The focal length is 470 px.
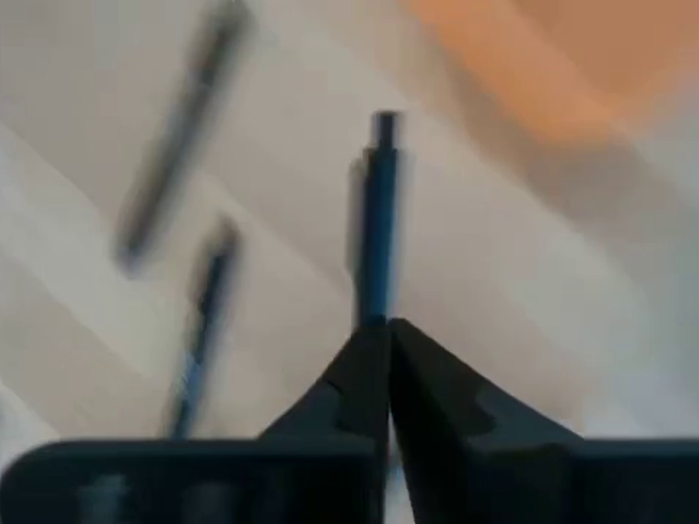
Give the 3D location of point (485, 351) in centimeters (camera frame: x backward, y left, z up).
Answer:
(-21.7, -6.3, -4.1)

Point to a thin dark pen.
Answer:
(380, 219)

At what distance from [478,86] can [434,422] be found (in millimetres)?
198

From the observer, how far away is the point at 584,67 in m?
0.227

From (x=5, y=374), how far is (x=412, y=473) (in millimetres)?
233

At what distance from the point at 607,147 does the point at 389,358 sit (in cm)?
19.2

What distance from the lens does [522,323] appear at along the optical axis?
218 mm

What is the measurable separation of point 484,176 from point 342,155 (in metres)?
0.069

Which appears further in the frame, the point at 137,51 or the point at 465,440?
the point at 137,51

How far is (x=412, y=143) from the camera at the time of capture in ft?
0.753

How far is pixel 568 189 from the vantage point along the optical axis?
0.729 ft

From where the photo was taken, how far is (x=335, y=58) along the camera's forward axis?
23.6cm

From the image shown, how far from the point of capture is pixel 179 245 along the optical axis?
23.2 centimetres

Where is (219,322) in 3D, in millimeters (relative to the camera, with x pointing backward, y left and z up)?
(-227, 63, -29)

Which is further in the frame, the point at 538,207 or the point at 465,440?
the point at 538,207

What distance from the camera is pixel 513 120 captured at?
227mm

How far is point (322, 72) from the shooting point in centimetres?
23.6
